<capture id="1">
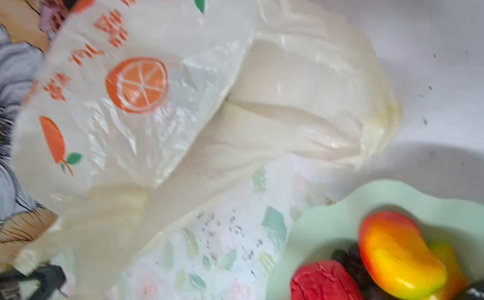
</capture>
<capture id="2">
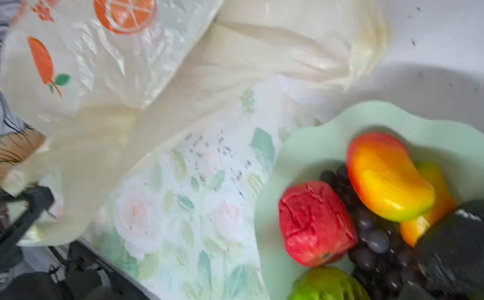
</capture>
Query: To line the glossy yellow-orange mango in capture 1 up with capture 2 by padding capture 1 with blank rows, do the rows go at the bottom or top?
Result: Bottom
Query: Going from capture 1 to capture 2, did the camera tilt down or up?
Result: Down
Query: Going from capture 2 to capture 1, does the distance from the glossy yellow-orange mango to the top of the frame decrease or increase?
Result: Increase
